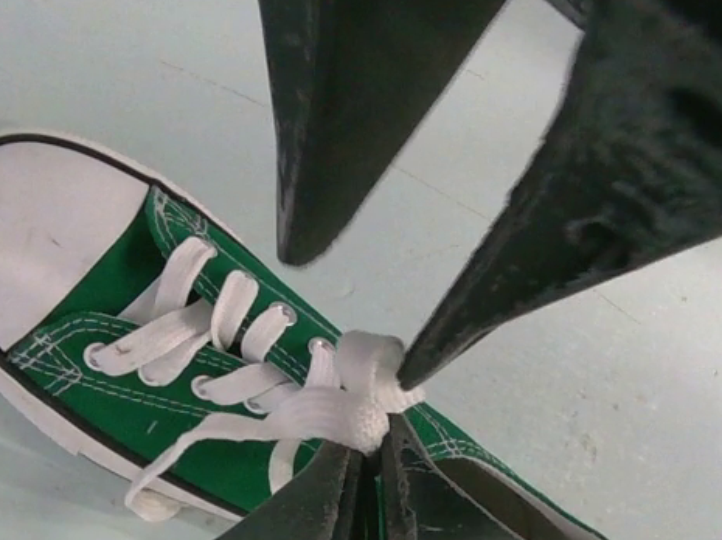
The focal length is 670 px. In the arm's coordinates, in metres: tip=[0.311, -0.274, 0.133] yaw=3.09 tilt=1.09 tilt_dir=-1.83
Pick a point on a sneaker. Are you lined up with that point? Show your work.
Sneaker: pixel (135, 331)
Where the gripper would land if lowered vertically: (255, 438)
Gap right in the picture ~ -0.049 m
Gap up in the picture ~ 0.031 m
Picture right, in the arm's axes = (cos(yaw), sin(yaw)) = (cos(3.09), sin(3.09)) = (-0.999, 0.052)
Picture up, in the arm's axes = (-sin(yaw), cos(yaw)) = (-0.052, -0.999)
Move = gap right * picture right + gap up * picture up = -0.049 * (-0.999, 0.052) + 0.031 * (-0.052, -0.999) = (0.047, -0.034) m
Goal = tip + move = (0.311, -0.274) + (0.047, -0.034) = (0.358, -0.308) m
Length of the move = sqrt(0.047**2 + (-0.034)**2) = 0.058 m
Lined up (within 0.02 m)? 0.058 >= 0.02, so no
